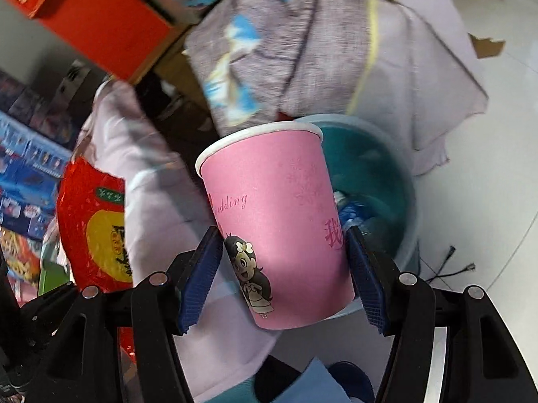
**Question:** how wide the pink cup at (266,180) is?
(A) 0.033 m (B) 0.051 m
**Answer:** B

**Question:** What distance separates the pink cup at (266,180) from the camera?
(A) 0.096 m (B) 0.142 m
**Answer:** A

